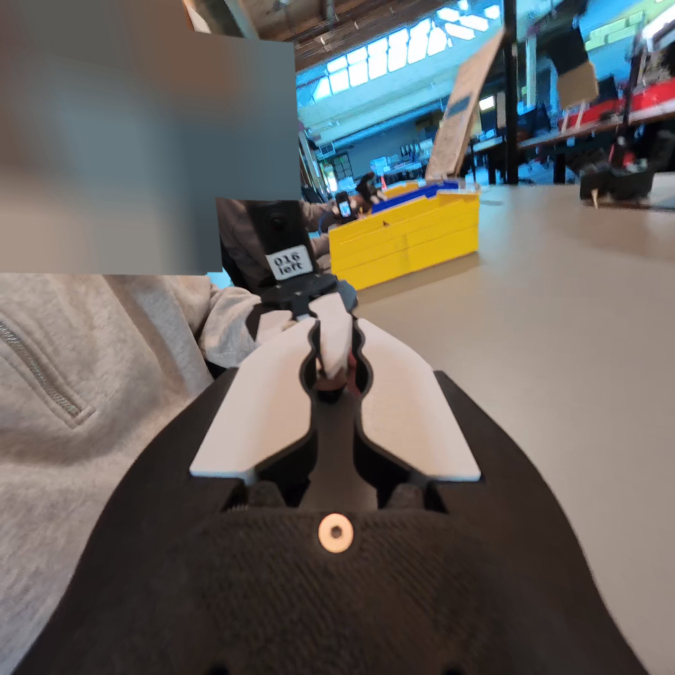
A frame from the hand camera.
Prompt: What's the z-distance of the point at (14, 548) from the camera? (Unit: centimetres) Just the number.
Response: 13.4

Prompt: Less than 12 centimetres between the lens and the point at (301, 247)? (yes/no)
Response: No.

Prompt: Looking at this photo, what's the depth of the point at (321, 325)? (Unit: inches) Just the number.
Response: 7.6

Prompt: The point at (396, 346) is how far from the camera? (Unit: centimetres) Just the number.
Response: 10.8

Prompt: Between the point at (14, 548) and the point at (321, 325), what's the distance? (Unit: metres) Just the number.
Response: 0.189

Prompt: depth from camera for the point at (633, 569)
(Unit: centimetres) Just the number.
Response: 13.1

